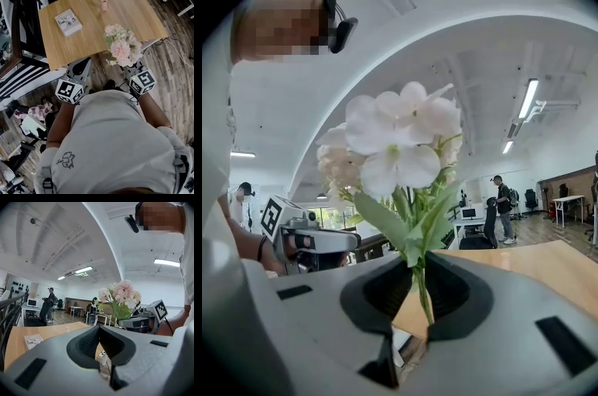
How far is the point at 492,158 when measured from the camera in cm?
436.5

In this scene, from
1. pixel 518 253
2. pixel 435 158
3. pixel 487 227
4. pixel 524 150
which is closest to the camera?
pixel 435 158

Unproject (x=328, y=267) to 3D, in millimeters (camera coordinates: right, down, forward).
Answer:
(-146, 136, 201)

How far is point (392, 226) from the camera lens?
0.095 meters

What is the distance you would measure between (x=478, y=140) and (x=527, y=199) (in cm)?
341.0

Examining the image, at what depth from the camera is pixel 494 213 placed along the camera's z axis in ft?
4.245

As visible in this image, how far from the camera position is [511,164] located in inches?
149.99

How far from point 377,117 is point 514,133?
13.278 feet

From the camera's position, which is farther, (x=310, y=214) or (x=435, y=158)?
(x=310, y=214)

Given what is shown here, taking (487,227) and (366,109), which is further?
(487,227)

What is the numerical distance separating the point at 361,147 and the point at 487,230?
1.994m

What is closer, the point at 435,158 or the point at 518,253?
the point at 435,158

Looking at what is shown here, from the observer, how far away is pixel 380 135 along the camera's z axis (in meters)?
0.084

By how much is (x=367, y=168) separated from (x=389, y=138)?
0.028 metres

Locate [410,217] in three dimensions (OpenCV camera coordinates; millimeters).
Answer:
(8, 16, 95)

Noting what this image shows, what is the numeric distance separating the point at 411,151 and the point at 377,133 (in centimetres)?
3.1

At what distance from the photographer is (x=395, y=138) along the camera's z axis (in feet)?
0.272

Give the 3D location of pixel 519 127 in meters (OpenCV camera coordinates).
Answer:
(2.981, -1.840, 1.773)

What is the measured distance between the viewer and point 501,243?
197.5cm

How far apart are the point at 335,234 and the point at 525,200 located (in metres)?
6.475

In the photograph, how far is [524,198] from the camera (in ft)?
11.378

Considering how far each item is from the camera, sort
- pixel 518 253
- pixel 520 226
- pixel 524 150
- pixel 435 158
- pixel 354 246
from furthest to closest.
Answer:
pixel 524 150 → pixel 520 226 → pixel 518 253 → pixel 354 246 → pixel 435 158

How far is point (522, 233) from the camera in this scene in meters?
1.979
